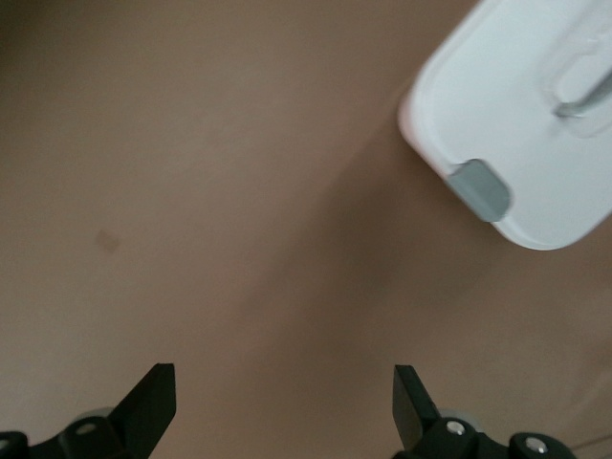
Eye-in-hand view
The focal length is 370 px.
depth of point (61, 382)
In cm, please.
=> 51 cm
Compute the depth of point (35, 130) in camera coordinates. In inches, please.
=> 17 in
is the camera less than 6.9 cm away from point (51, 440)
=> no
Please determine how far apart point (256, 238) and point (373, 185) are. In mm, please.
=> 165 mm
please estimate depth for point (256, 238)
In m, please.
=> 0.48 m
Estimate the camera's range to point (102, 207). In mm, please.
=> 458 mm
